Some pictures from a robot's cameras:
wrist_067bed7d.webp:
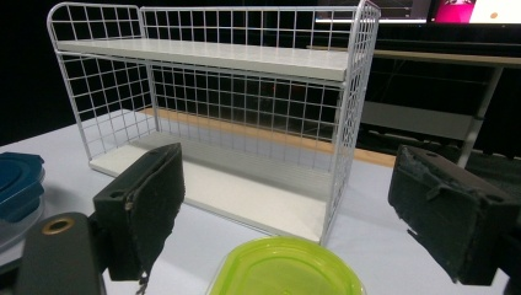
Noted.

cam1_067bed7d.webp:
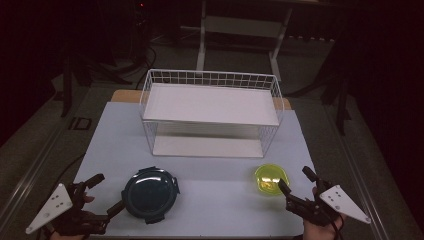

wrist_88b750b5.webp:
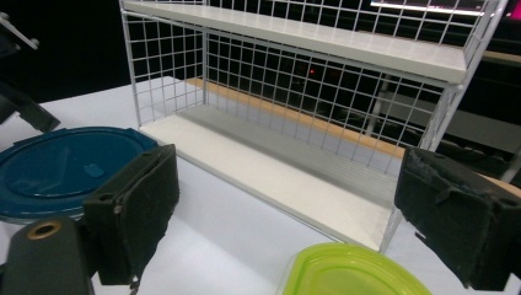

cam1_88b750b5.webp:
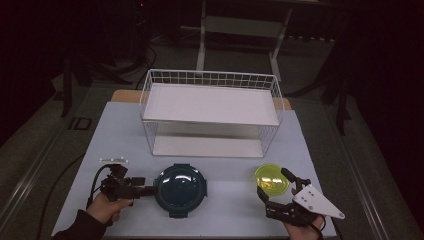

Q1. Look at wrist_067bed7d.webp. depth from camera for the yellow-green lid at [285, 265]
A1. It's 21.1 cm away.

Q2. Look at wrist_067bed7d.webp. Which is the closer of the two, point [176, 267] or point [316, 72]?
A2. Point [316, 72] sits closer.

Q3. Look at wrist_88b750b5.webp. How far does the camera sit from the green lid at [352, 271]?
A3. I'd estimate 19.8 cm.

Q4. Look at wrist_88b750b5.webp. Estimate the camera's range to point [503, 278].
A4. 6.4 cm, roughly.

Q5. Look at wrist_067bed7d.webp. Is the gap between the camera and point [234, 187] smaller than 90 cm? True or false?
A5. True.

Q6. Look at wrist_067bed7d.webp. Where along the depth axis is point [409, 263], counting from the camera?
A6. Depth: 28.5 cm.

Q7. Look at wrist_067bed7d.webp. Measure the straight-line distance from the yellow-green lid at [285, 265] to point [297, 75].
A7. Around 15.8 cm, point to point.

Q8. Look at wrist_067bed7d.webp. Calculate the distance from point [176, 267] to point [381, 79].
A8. It comes to 223.8 cm.

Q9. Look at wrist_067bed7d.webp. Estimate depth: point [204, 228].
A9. Roughly 32.7 cm from the viewpoint.

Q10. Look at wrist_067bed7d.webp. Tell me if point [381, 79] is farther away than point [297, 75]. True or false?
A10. True.

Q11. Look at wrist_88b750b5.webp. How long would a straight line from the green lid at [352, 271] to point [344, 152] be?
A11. Around 29.6 cm.

